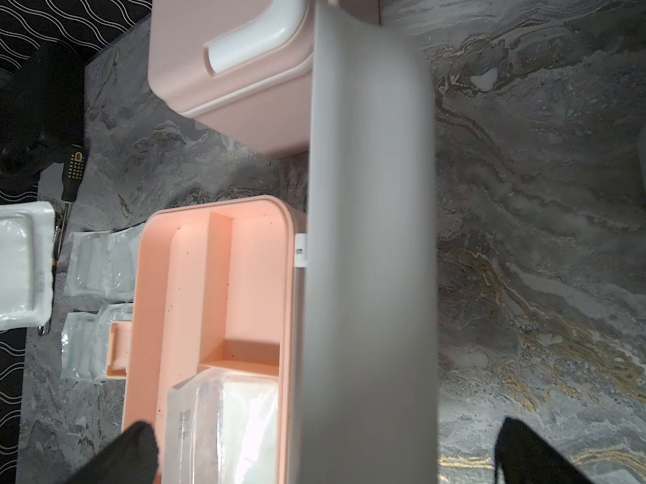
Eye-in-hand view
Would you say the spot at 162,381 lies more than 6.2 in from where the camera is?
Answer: yes
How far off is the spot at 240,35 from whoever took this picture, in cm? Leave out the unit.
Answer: 23.5
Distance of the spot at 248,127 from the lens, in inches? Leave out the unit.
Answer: 12.6
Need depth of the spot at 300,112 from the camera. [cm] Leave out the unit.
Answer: 29.9
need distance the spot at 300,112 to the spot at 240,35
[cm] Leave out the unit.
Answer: 7.7
